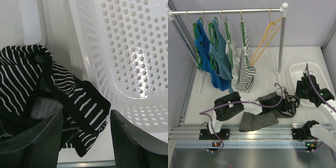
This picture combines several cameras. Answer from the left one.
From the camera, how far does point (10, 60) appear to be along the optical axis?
0.272 metres

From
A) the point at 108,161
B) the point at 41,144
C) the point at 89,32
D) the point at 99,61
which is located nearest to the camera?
the point at 41,144

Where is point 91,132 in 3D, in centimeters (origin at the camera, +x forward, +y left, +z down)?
(18.6, -0.9, 5.5)

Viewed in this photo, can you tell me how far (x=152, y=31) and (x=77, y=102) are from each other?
0.573 ft

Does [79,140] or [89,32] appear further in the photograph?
[79,140]

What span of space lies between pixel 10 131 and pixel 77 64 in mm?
155

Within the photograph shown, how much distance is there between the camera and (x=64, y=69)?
257 mm

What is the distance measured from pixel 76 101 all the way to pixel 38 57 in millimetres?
118

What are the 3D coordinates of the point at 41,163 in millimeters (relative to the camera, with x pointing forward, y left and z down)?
(80, 21, 39)

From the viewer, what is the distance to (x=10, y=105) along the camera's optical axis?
263mm

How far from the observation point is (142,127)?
21.5cm

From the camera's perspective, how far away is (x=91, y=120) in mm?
181

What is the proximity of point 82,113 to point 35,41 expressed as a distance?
15.0cm

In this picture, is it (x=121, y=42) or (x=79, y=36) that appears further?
(x=121, y=42)

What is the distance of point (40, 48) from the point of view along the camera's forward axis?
24.6 centimetres

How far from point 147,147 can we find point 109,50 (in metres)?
0.223

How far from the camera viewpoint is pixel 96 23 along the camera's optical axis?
0.878 ft

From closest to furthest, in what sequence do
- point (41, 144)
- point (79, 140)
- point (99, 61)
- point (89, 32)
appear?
1. point (41, 144)
2. point (89, 32)
3. point (99, 61)
4. point (79, 140)

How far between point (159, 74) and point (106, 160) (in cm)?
18.7

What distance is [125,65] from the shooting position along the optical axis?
27.4cm

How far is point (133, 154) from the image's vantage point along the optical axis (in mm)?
73

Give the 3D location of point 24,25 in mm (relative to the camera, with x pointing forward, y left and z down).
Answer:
(269, 95, -94)

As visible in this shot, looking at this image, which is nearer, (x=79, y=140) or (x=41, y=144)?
(x=41, y=144)
